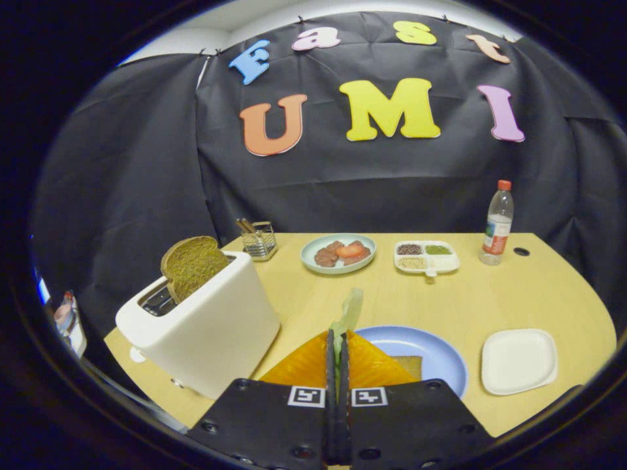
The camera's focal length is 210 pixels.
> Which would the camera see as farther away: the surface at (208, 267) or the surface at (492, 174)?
Farther: the surface at (492, 174)
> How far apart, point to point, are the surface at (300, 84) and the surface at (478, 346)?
About 1100 mm apart.
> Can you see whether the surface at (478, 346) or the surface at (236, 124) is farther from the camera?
The farther one is the surface at (236, 124).
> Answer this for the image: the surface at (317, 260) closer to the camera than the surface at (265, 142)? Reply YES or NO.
YES
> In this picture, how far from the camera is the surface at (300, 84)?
It's roughly 671 mm from the lens.
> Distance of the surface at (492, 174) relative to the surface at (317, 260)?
754 mm or so.
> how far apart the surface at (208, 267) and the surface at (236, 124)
895 mm
